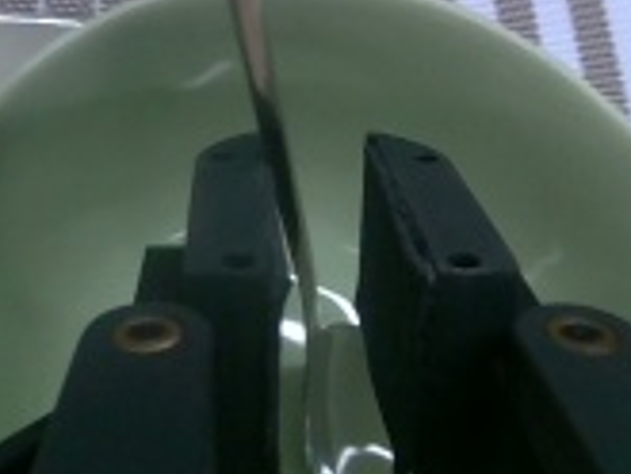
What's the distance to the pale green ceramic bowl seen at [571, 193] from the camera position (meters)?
0.138m.

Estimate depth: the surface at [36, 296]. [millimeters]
129mm.

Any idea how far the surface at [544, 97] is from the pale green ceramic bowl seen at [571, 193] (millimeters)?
17mm.

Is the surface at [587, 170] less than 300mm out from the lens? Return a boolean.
True

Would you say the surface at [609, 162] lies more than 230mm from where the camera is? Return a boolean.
False

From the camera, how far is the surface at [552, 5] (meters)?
0.225m.

